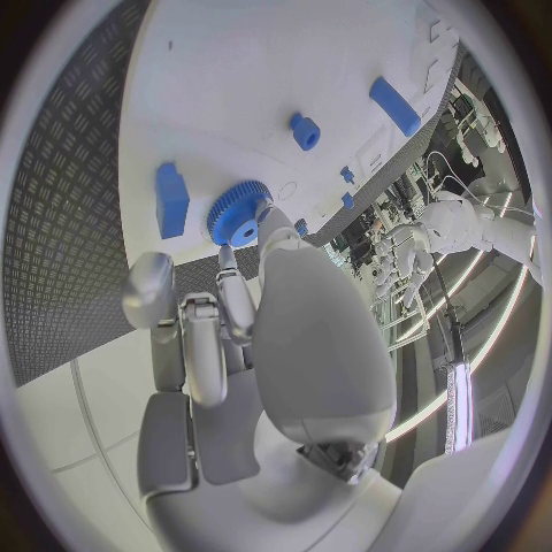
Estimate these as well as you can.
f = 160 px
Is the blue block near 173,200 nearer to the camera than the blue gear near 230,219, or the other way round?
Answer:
the blue block
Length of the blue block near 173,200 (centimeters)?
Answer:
3.1 centimeters
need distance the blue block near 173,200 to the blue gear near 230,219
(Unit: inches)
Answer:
2.4 inches
